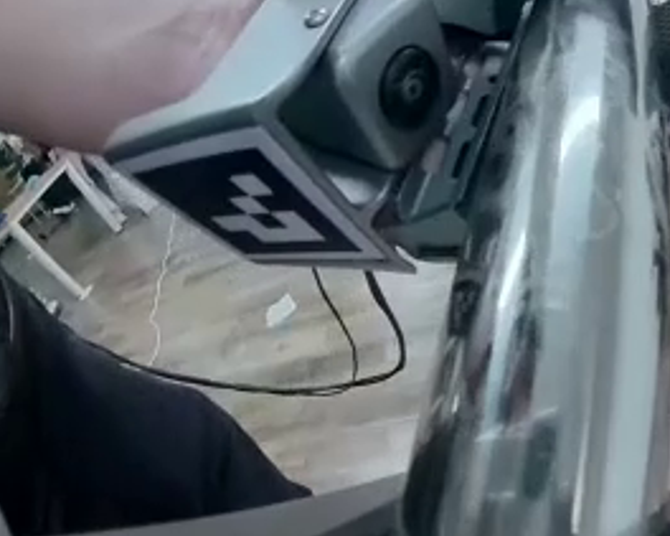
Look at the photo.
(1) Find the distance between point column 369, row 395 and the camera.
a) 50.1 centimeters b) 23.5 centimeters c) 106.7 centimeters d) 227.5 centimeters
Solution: c
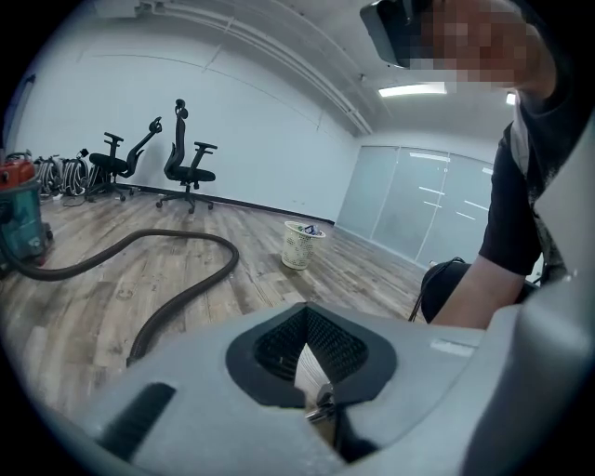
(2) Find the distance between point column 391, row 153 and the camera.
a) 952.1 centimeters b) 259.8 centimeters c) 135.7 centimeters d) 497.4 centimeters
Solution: b
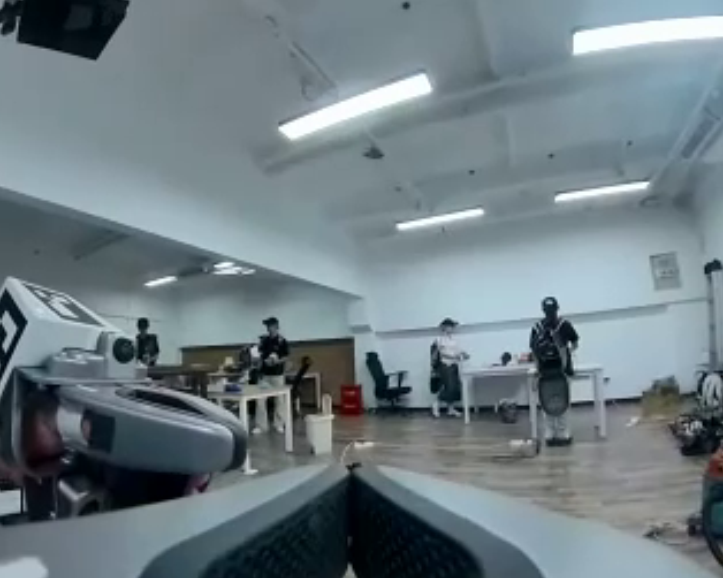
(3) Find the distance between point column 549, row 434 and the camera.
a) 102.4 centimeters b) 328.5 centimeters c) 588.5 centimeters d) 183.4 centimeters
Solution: b
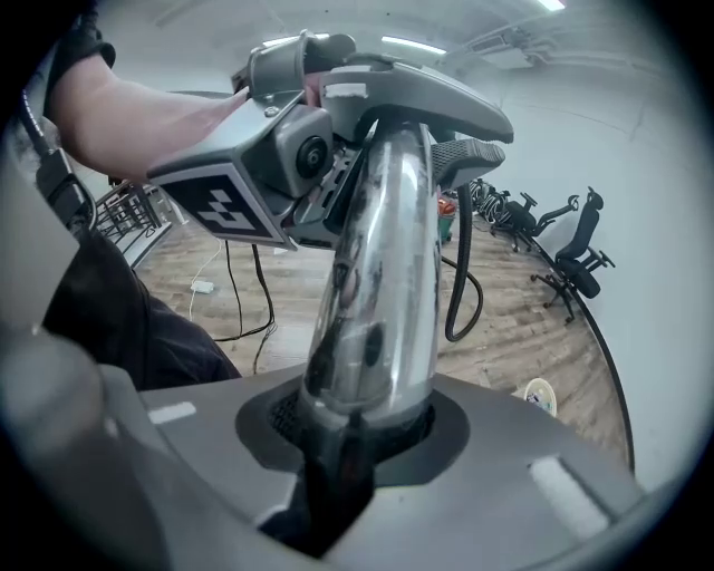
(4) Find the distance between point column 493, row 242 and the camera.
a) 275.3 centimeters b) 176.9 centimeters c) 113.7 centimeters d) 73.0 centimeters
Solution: b
